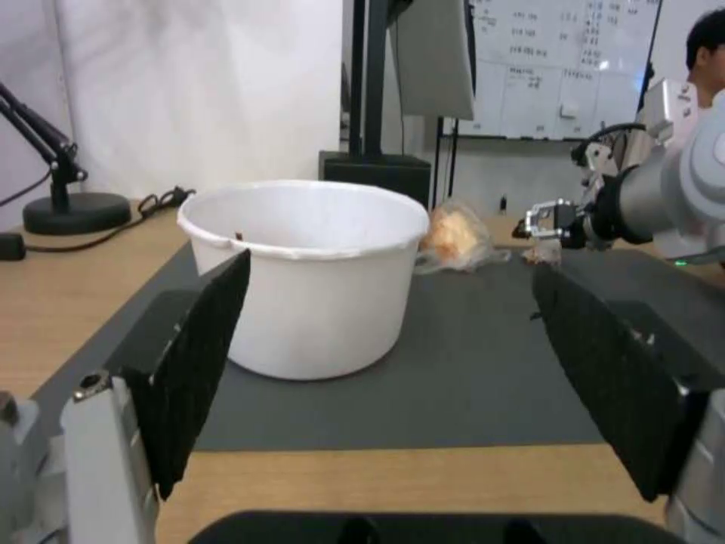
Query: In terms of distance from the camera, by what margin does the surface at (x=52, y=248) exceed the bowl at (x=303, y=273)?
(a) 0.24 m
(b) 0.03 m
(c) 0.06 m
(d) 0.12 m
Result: (a)
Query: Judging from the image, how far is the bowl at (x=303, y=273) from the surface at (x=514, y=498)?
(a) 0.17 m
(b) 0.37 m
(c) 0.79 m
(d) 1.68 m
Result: (a)
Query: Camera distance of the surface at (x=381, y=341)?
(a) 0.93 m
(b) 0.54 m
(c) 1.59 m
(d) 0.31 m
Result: (d)
